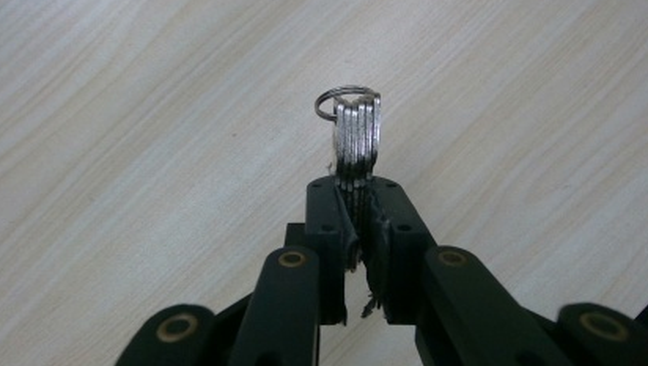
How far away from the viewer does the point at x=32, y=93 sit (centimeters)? about 17.1 cm
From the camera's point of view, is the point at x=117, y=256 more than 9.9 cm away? yep
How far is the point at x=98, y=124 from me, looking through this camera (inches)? about 6.6 in
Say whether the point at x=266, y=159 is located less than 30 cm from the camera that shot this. yep
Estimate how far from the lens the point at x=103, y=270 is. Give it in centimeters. about 15.9 cm
